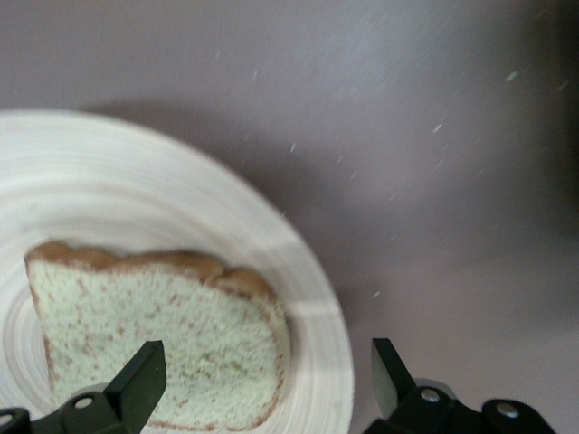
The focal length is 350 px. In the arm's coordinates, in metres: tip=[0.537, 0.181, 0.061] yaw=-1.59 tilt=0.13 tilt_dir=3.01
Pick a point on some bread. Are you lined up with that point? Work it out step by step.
Bread: at (218, 318)
Where the gripper would land: (271, 321)
Gap right in the image ≈ -0.028 m
Gap up in the image ≈ 0.001 m
Image right, in the arm's axes = (cos(yaw), sin(yaw)) = (cos(-1.59), sin(-1.59)) = (-0.019, -1.000)
Image up, in the arm's axes = (-sin(yaw), cos(yaw)) = (1.000, -0.019)
Move = gap right * image right + gap up * image up = -0.028 * (-0.019, -1.000) + 0.001 * (1.000, -0.019) = (0.002, 0.028) m
Target = tip + move = (0.537, 0.181) + (0.002, 0.028) = (0.539, 0.209) m
Length of the move = sqrt(0.002^2 + 0.028^2) = 0.028 m
Lined up (within 0.02 m)? 0.028 >= 0.02, so no
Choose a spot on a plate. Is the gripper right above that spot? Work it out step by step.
Plate: at (107, 183)
Where the gripper would land: (271, 321)
Gap right in the image ≈ -0.080 m
Gap up in the image ≈ 0.073 m
Image right, in the arm's axes = (cos(yaw), sin(yaw)) = (cos(-1.59), sin(-1.59)) = (-0.019, -1.000)
Image up, in the arm's axes = (-sin(yaw), cos(yaw)) = (1.000, -0.019)
Move = gap right * image right + gap up * image up = -0.080 * (-0.019, -1.000) + 0.073 * (1.000, -0.019) = (0.075, 0.079) m
Target = tip + move = (0.537, 0.181) + (0.075, 0.079) = (0.612, 0.260) m
Length of the move = sqrt(0.075^2 + 0.079^2) = 0.109 m
Lined up (within 0.02 m)? 0.109 >= 0.02, so no
